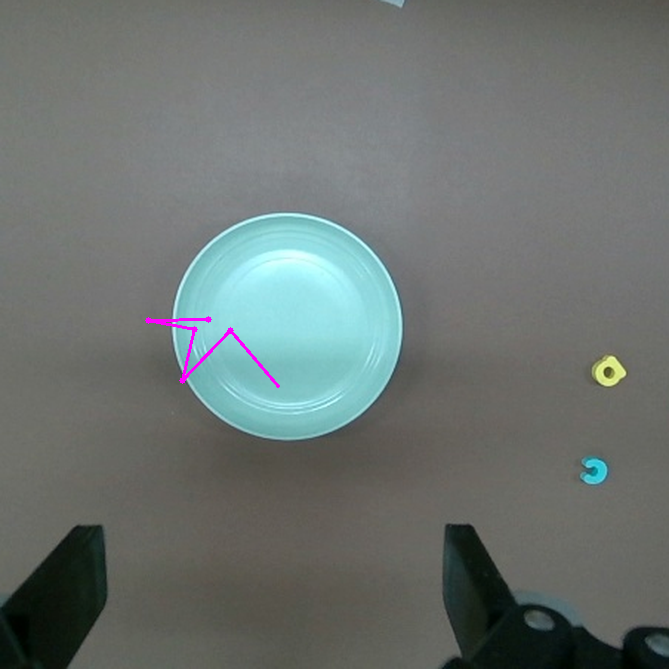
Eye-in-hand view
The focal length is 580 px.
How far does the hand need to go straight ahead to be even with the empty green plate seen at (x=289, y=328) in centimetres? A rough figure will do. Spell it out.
Thirty-five centimetres.
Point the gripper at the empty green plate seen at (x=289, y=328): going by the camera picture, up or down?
Up.
